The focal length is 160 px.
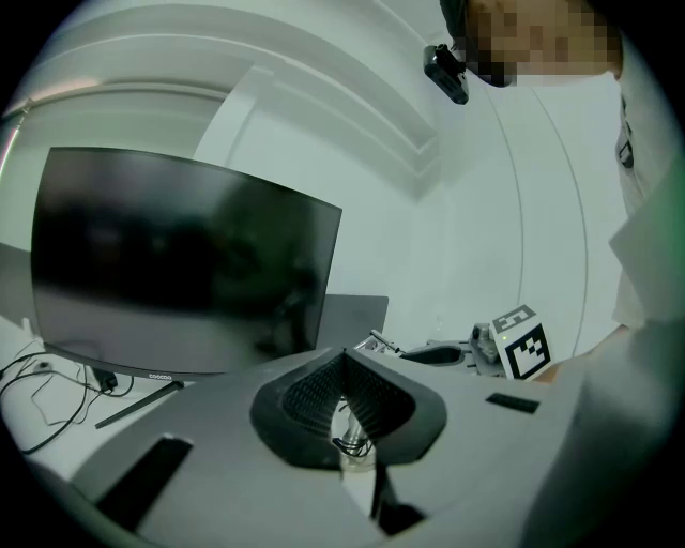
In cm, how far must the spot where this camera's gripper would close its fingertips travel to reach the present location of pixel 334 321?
44.6

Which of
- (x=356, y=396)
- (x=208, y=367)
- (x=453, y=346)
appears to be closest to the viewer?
(x=356, y=396)

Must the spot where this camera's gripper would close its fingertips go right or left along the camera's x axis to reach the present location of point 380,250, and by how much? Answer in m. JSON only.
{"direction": "right", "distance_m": 0.159}

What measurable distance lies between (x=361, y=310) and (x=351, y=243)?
0.862 feet

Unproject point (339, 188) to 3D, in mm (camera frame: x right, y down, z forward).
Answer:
(-14, -313, 563)

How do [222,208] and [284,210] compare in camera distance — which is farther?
[284,210]

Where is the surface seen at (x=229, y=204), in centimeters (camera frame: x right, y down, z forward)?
(-17.0, -10.1, 20.1)

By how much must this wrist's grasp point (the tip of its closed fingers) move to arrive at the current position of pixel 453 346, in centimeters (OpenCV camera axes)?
(14.4, 4.9, 7.8)

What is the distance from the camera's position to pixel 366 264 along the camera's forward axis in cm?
67.5

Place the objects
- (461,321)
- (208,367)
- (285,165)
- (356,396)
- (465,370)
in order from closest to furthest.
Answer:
(356,396)
(465,370)
(208,367)
(285,165)
(461,321)

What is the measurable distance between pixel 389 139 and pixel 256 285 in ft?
3.020

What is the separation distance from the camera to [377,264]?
0.712 metres

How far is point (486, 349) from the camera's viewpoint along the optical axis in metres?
0.147

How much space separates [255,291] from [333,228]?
18.7 cm

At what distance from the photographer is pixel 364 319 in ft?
2.029

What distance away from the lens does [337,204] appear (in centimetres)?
56.7

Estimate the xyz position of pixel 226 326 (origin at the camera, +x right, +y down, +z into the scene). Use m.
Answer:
(-0.193, 0.090, 0.225)

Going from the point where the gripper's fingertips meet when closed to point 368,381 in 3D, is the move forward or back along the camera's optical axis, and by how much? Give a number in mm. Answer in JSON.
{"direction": "back", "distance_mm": 34}

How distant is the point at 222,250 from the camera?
0.681 ft

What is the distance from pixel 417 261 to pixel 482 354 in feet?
2.456

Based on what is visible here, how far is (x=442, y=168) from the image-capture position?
0.759 meters

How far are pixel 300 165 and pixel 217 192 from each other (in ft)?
1.221

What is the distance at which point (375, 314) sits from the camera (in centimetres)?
65.0

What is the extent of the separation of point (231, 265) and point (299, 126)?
54.7 cm

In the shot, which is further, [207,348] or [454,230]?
[454,230]

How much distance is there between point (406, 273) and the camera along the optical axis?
848 mm

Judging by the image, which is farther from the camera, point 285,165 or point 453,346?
point 285,165
